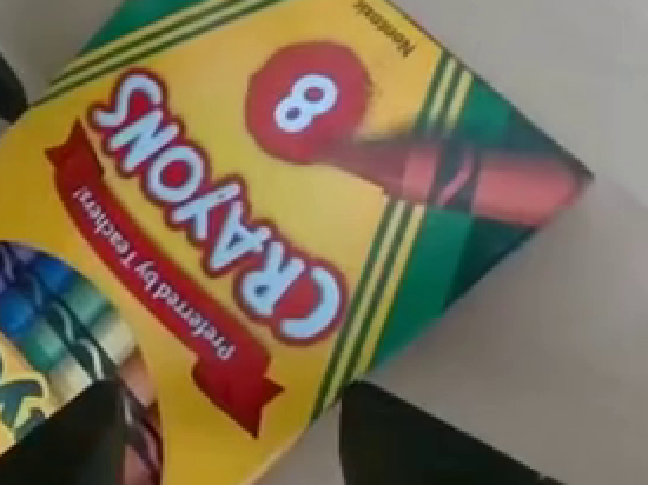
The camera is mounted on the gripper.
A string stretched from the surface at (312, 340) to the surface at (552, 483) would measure 0.038 m.
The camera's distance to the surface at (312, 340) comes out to 0.108 m.
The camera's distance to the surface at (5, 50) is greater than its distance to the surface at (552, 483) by 0.057 m.
